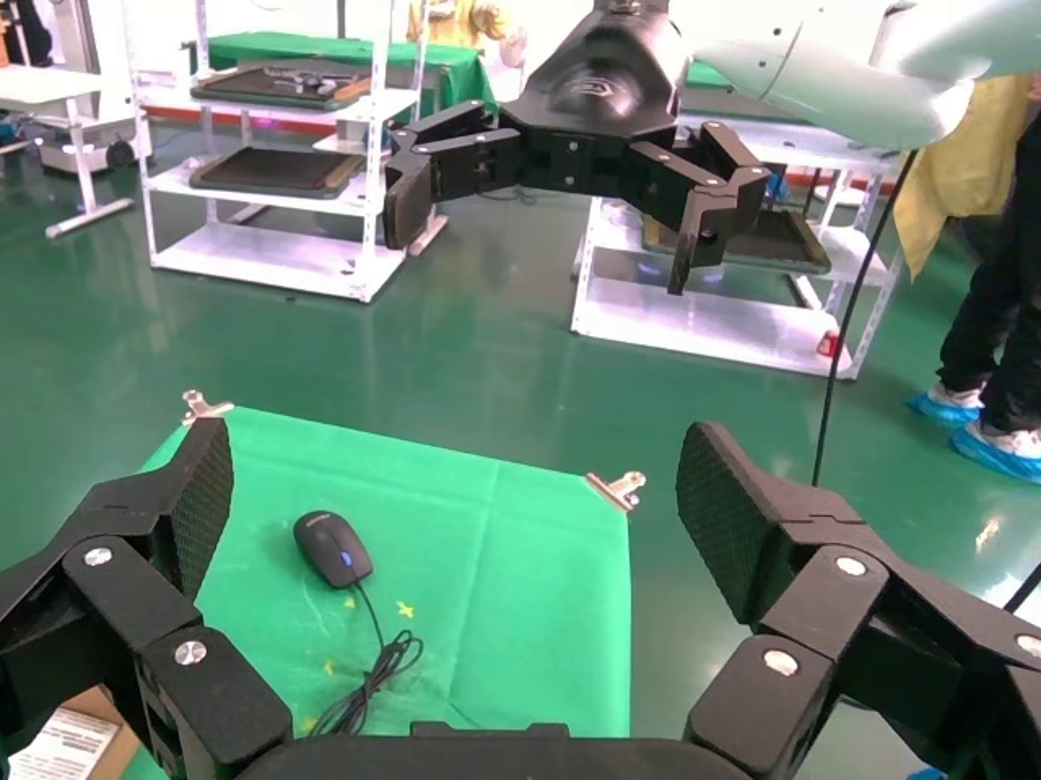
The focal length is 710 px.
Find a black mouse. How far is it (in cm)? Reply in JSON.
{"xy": [326, 537], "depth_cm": 72.2}
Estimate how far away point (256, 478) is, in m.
0.838
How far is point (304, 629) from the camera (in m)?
0.669
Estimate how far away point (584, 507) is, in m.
0.829
